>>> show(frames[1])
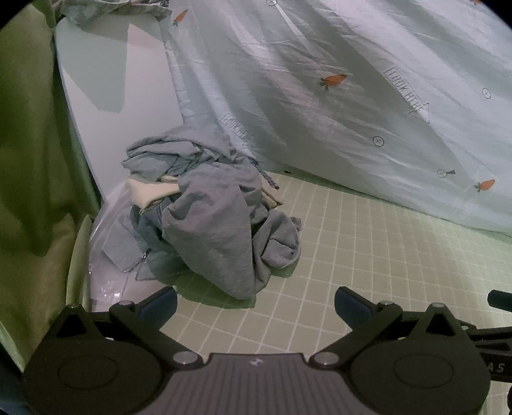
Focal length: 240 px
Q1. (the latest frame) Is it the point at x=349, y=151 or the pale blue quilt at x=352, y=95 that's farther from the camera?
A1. the point at x=349, y=151

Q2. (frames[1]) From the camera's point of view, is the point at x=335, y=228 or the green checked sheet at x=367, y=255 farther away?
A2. the point at x=335, y=228

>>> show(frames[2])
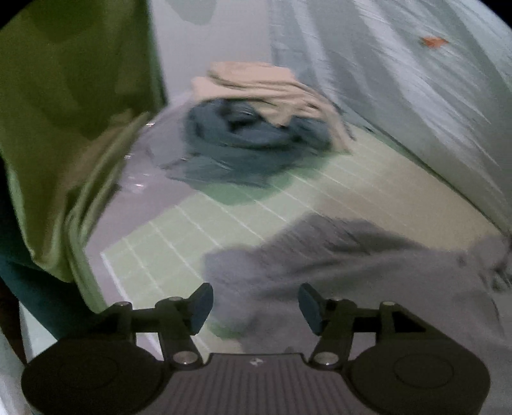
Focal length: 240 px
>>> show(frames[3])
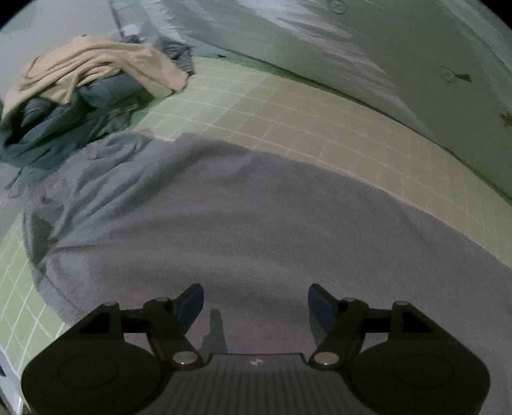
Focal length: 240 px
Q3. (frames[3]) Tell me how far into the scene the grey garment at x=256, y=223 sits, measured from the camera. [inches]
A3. about 8.4 inches

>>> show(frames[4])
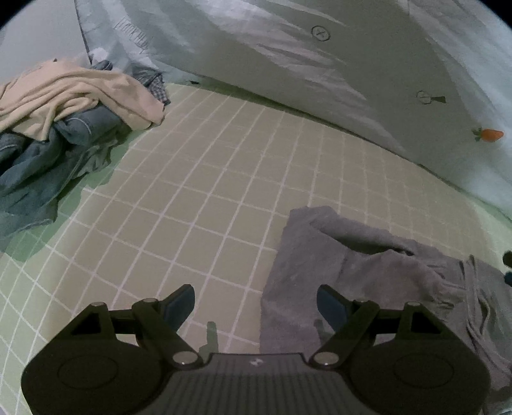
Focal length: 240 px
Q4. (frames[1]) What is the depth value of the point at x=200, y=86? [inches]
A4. about 26.5 inches

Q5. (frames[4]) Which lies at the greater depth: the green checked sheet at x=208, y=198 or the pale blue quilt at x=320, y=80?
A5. the pale blue quilt

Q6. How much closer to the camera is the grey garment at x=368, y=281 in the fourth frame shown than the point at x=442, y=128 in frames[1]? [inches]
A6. 6.7 inches

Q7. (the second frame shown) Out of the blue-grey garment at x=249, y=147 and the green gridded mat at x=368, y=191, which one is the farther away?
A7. the green gridded mat

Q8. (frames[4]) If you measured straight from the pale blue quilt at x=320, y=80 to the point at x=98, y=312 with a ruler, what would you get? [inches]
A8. about 16.0 inches

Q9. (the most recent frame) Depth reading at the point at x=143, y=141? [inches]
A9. about 12.6 inches

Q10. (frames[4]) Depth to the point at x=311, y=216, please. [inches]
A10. about 9.9 inches

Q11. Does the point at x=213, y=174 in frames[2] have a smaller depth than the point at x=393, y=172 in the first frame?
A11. yes

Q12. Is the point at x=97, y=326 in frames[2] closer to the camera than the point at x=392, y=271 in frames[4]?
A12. yes

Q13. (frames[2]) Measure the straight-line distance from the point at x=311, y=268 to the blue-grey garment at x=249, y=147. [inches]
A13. about 7.4 inches

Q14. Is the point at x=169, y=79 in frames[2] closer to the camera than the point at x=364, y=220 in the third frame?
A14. no

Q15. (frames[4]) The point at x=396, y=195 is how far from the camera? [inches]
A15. about 12.4 inches

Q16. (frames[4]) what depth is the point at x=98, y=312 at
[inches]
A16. about 2.9 inches

